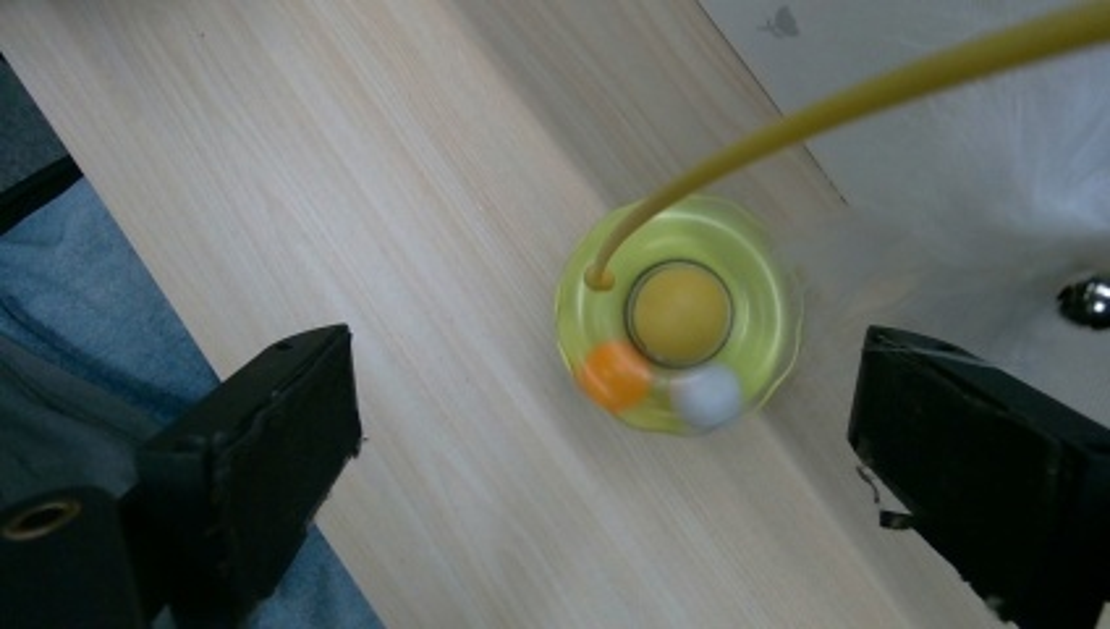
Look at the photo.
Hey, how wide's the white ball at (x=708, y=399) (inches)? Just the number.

0.9

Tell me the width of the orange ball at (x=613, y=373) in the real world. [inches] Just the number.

0.9

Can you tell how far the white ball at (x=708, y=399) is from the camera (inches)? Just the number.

7.7

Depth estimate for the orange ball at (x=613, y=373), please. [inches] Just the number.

7.8

